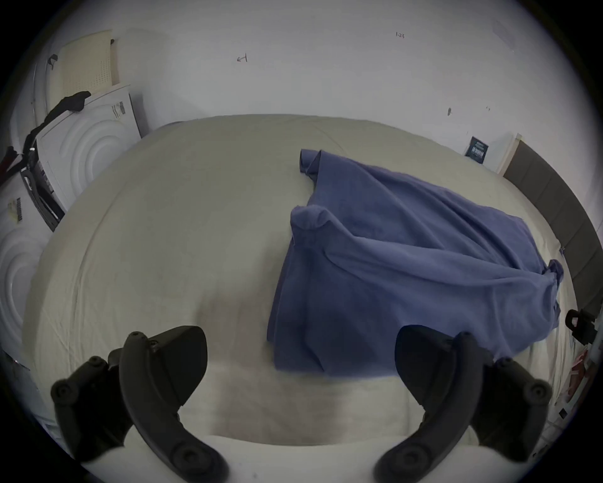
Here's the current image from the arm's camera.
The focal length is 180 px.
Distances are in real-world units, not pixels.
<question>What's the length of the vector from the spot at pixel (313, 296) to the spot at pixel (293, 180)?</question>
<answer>~16.9 cm</answer>
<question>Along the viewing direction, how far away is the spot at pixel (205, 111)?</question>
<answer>~63.6 cm</answer>
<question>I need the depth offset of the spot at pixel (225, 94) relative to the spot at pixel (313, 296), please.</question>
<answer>~44.1 cm</answer>
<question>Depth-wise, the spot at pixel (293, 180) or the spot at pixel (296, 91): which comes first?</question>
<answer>the spot at pixel (293, 180)</answer>
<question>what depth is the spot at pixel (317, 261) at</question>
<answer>~15.8 cm</answer>
